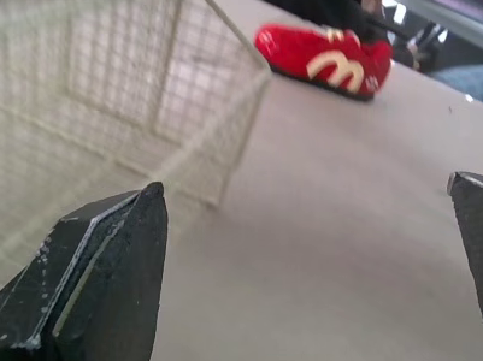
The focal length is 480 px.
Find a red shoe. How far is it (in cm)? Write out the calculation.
Location: (331, 60)
Edges: (255, 38), (386, 75)
Size in the image = √((386 - 255)² + (75 - 38)²) = 136 px
True size ≈ 15.5 cm
Distance = focal length × true size / size in the image = 480 × 15.5 / 136 = 54.7 cm
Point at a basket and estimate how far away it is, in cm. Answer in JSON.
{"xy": [39, 93], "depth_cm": 36.5}
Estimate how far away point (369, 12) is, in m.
0.903
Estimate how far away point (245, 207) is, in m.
0.335
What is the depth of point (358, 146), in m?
0.460
